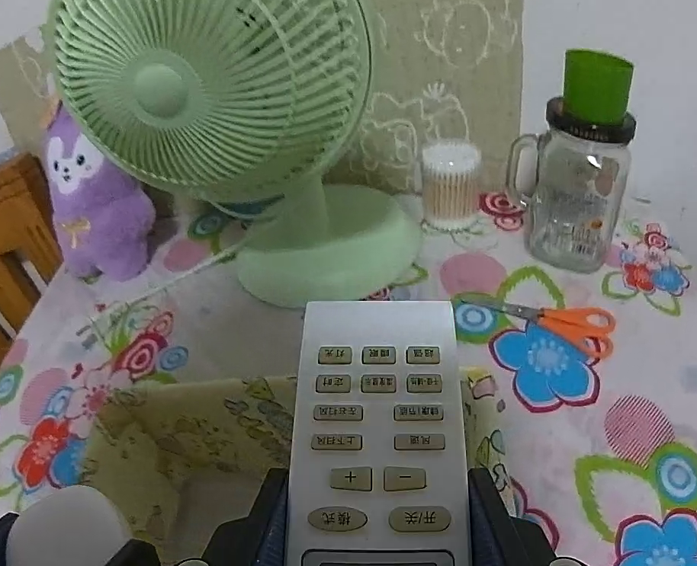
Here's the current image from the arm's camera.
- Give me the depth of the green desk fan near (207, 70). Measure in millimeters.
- about 219 mm
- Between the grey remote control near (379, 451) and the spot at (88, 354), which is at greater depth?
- the spot at (88, 354)
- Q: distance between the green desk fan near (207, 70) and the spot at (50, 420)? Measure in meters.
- about 0.315 m
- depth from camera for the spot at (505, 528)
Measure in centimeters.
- about 8.4 cm
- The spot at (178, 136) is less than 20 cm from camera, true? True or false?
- false
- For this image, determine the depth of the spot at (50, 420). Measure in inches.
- about 13.4 in
